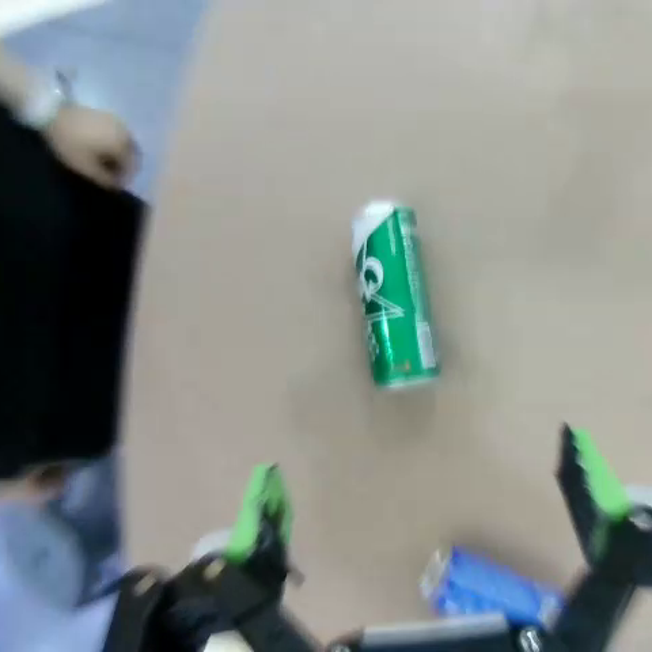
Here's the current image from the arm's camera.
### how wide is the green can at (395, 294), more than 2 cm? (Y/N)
Y

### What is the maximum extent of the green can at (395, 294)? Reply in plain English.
close to 13.6 cm

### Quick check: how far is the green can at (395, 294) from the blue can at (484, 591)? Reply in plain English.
roughly 23.4 cm

